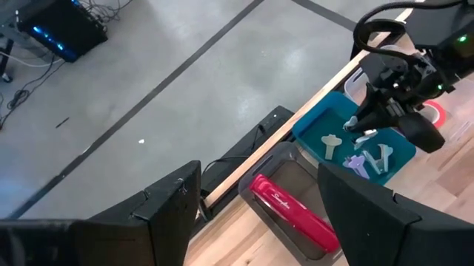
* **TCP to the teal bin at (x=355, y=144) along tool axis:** 35 centimetres
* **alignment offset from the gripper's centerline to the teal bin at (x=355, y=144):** 22 centimetres to the right, 13 centimetres down
